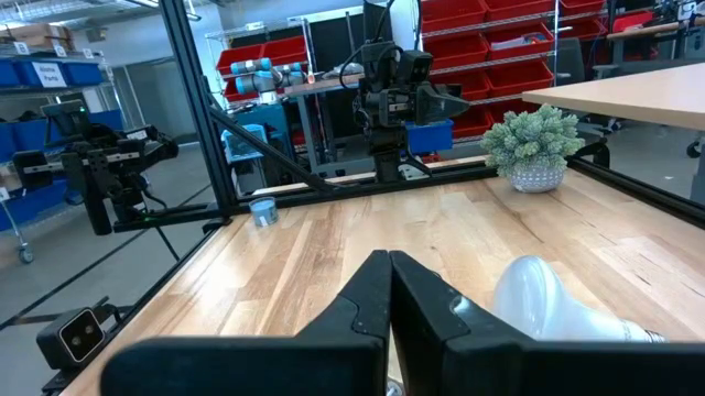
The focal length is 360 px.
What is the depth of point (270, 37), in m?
3.574
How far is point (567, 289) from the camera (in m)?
0.370
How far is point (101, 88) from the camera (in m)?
3.637
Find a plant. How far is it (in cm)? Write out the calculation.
Location: (530, 142)
Edges: (529, 113), (535, 165)
Apparent size = √((535 − 529)² + (165 − 113)²) = 52 px
Actual size ≈ 8.8 cm
Depth = focal length × actual size / apparent size = 360 × 8.8 / 52 = 60.9 cm
